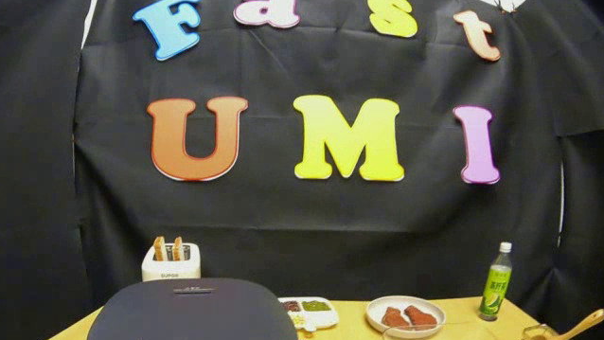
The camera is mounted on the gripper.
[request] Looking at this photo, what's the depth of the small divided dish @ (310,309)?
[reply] 648 millimetres
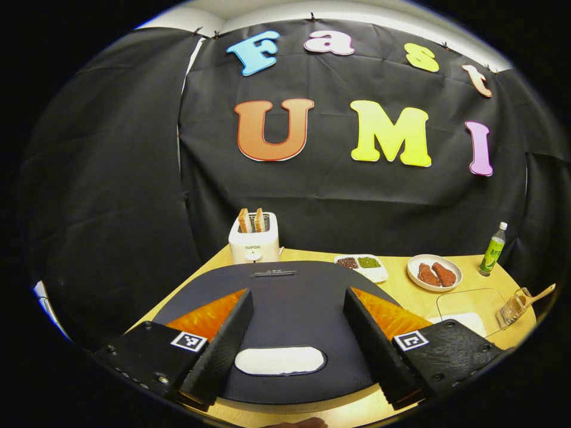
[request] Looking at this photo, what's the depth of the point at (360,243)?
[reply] 711 millimetres
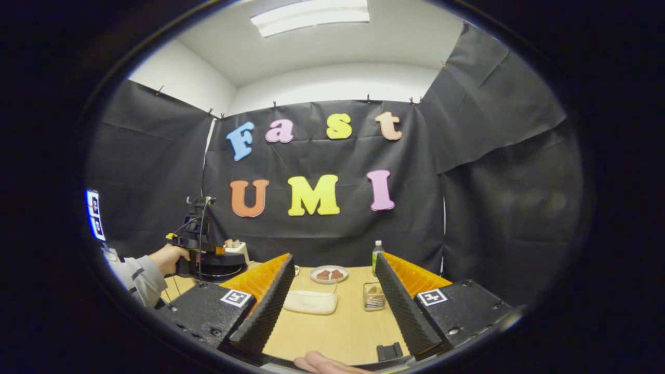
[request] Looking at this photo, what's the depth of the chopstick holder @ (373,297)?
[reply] 436 millimetres
